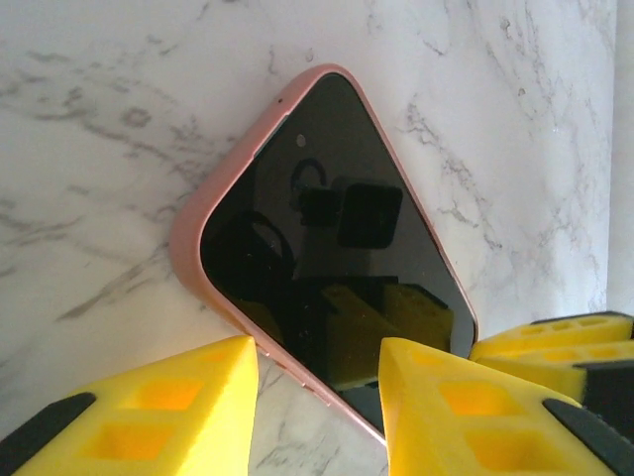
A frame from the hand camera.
distance the pink phone case @ [209, 219] and point [467, 342]
Report lengths in metres.
0.15 m
Which of the pink phone case @ [209, 219] and point [407, 62] is the camera farther from?
point [407, 62]
quick q: point [284, 301] under 0.07 m from the cam? Return a boolean.
false
